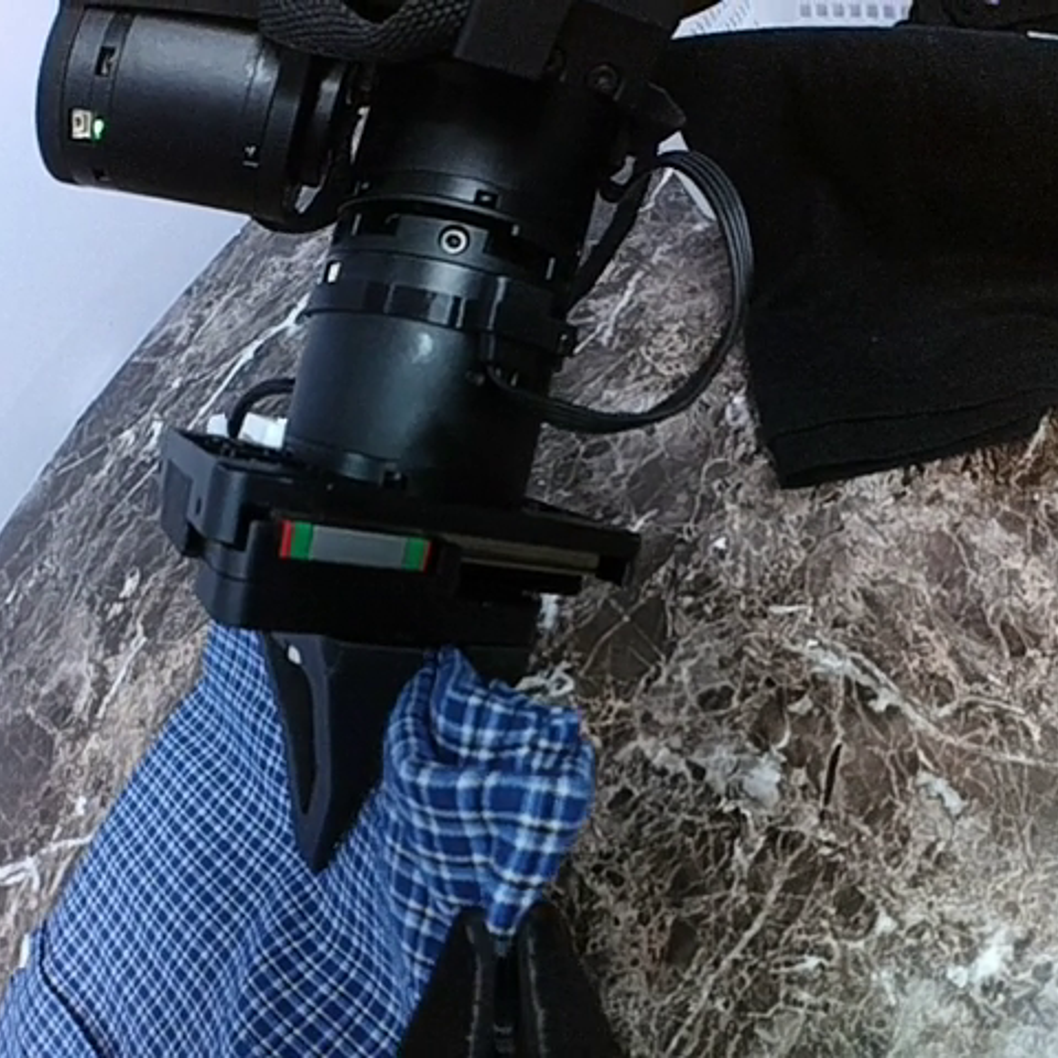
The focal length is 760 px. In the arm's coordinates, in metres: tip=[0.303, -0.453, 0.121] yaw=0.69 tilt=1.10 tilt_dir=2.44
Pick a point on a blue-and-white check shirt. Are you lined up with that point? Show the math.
Blue-and-white check shirt: at (157, 929)
Where the gripper would land if lowered vertically: (644, 970)
Offset right in the image ≈ -0.137 m
Offset up in the image ≈ 0.008 m
Image right, in the arm's axes = (cos(yaw), sin(yaw)) = (cos(0.69), sin(0.69)) = (0.771, 0.637)
Image up, in the arm's axes = (-sin(yaw), cos(yaw)) = (-0.637, 0.771)
Move = offset right × image right + offset up × image up = -0.137 × (0.771, 0.637) + 0.008 × (-0.637, 0.771) = (-0.111, -0.081) m
Target = tip + move = (0.303, -0.453) + (-0.111, -0.081) = (0.192, -0.534) m
Length of the move = √((-0.111)² + (-0.081)²) = 0.137 m
Lined up (within 0.02 m)? 0.137 ≥ 0.02, so no
